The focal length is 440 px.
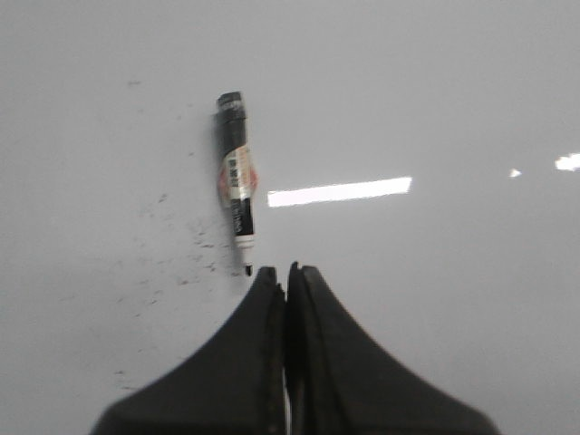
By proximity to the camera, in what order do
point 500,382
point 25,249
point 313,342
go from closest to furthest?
point 313,342
point 25,249
point 500,382

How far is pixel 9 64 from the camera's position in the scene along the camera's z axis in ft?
1.102

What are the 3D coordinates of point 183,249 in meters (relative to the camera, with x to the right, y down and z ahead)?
(-0.083, 0.040, 0.343)

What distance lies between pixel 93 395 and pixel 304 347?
29.8cm

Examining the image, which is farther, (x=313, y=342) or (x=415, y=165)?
(x=415, y=165)

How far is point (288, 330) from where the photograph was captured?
4.46 inches

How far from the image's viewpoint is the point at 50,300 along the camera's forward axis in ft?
1.087

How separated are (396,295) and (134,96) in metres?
0.259

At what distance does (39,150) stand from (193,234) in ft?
0.426

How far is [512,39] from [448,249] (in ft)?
0.608

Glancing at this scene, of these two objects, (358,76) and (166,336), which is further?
(358,76)

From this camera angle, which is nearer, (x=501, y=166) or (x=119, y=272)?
(x=119, y=272)

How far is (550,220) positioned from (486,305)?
9.0cm

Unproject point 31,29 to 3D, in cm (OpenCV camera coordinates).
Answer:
(-19.6, -12.7, 33.8)

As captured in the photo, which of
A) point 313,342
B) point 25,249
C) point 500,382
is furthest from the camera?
point 500,382

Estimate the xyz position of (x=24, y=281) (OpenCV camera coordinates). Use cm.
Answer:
(-19.6, 6.2, 33.0)

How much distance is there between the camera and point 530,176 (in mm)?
374

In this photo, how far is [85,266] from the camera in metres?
0.335

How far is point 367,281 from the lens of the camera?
356mm

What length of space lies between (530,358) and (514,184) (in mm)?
142

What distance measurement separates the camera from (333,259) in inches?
13.95

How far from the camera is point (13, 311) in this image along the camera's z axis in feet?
1.078

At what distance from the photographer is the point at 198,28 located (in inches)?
13.85
